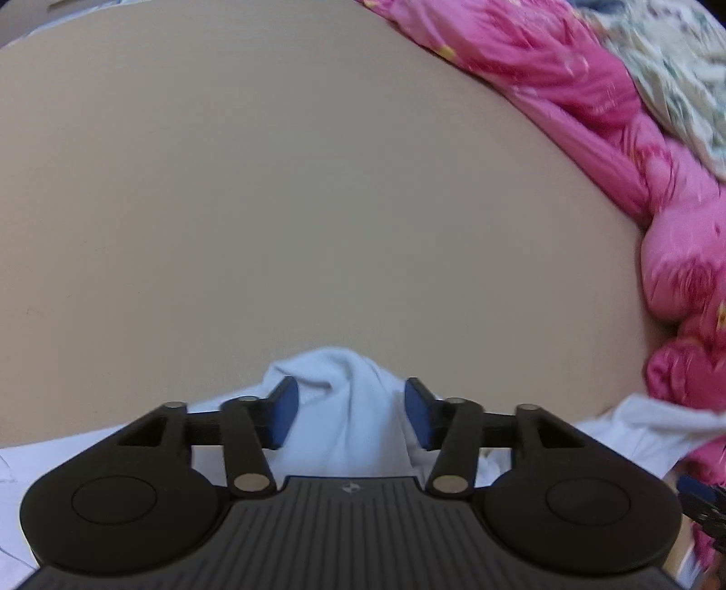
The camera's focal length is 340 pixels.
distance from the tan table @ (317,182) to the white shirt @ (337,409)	6 inches.
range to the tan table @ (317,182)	9 inches.
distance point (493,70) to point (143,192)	27 inches.
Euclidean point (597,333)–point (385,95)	14 inches.
